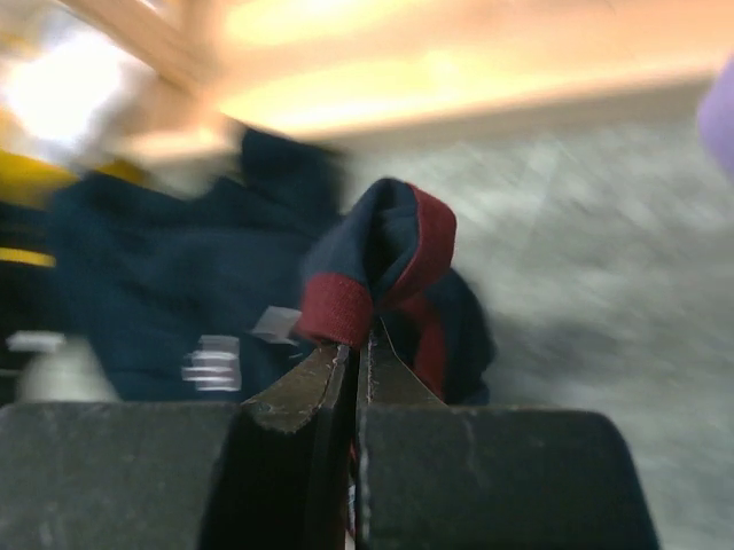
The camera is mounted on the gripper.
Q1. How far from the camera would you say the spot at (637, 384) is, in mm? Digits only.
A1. 290

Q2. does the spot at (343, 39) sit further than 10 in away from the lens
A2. yes

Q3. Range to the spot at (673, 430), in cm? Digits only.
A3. 27.7

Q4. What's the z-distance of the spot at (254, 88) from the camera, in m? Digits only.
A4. 0.481

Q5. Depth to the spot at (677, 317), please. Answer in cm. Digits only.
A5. 28.9

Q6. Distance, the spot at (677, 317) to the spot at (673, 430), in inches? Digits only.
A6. 2.8

